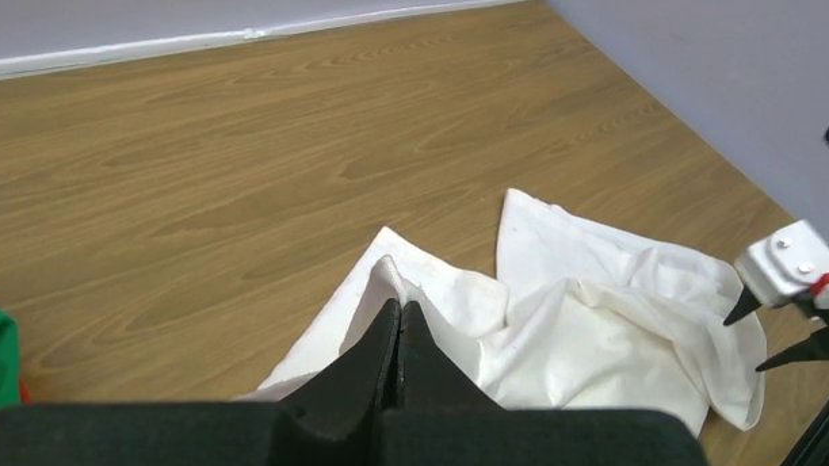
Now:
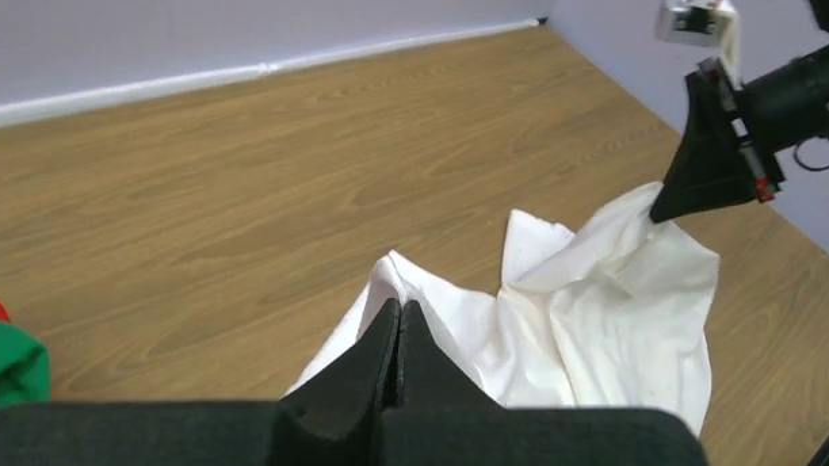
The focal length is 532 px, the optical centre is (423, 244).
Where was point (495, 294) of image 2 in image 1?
[489, 274]
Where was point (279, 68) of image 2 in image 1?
[266, 34]
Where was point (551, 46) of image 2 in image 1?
[547, 21]
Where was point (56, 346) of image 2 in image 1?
[26, 319]
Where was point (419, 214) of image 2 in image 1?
[410, 189]
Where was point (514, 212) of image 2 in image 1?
[510, 190]
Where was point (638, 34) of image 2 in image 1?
[636, 11]
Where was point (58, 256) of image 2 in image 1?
[30, 225]
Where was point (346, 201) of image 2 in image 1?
[335, 174]
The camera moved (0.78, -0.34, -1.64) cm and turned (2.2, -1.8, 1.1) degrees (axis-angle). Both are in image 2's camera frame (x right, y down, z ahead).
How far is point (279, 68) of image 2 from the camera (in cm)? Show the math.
Match in image 1: (266, 34)
Lens distortion: small
Without the rotation = (266, 34) rotated by (-2.2, 1.8, -1.1) degrees = (282, 62)
Parallax in y = 62 - 68 = -6 px, too small to triangulate
Estimated depth ≈ 69.6 cm
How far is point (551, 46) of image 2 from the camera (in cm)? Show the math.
Match in image 1: (547, 21)
Lens distortion: small
Without the rotation = (547, 21) rotated by (-2.2, 1.8, -1.1) degrees = (559, 41)
Parallax in x = 559 - 551 = 8 px, too small to triangulate
Estimated depth ≈ 91.1 cm
